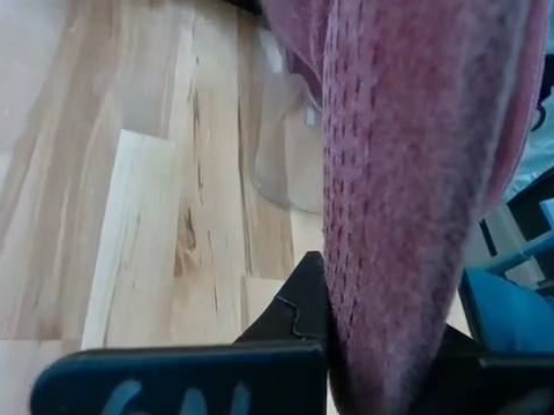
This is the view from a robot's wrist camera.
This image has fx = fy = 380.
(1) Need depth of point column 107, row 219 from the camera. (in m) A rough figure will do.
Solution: 0.24
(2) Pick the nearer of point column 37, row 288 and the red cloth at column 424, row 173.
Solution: red cloth at column 424, row 173
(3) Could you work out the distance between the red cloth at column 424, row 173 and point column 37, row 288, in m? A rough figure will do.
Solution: 0.22
